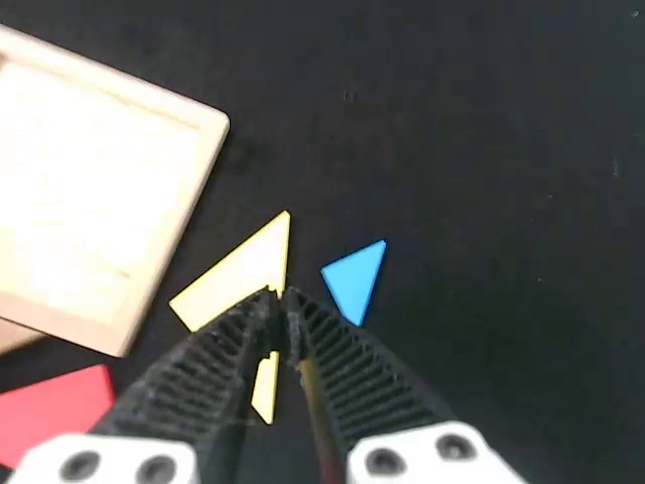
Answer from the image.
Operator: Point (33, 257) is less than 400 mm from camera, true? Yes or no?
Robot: yes
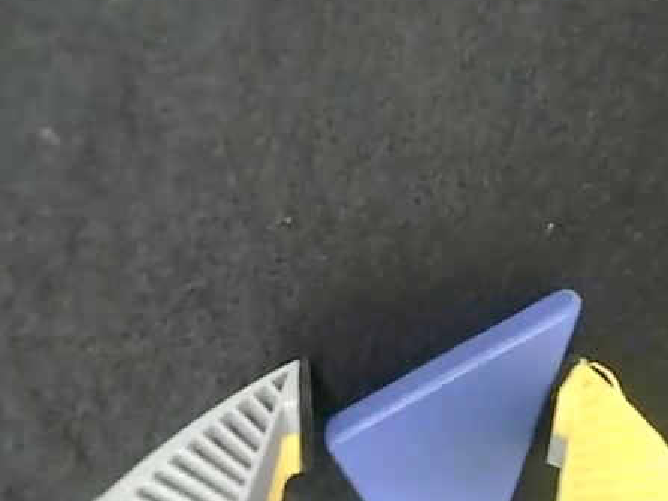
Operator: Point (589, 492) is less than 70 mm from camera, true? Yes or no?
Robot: no
